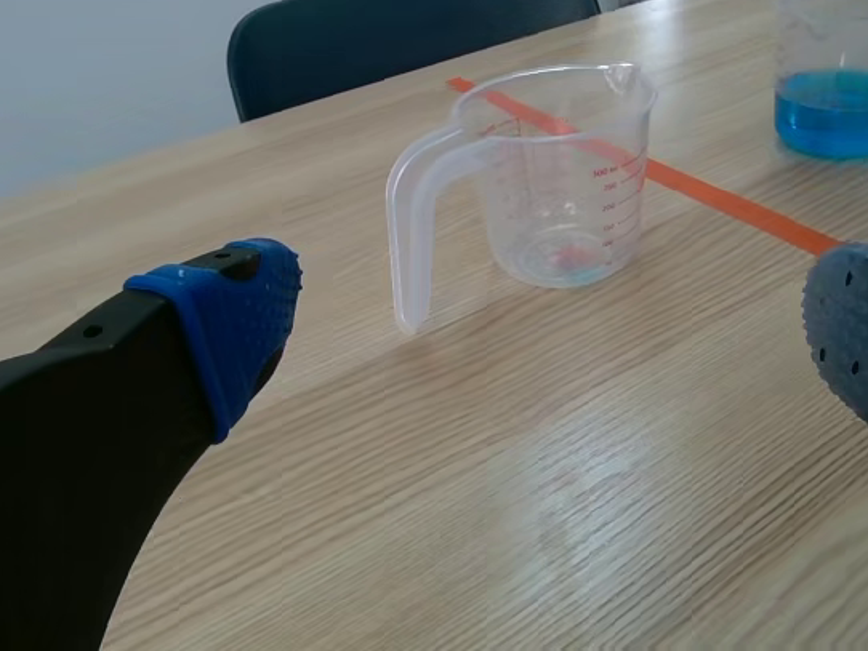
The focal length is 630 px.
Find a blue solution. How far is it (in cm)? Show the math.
Location: (833, 114)
Edges: (846, 69), (846, 157)
Span in pixels = 157 - 69 = 88 px
Physical span: about 5.1 cm
Depth = focal length * physical span / span in pixels = 630 * 5.1 / 88 = 36.5 cm
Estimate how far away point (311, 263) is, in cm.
37.0
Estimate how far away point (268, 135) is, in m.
0.561
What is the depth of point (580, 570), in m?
0.195
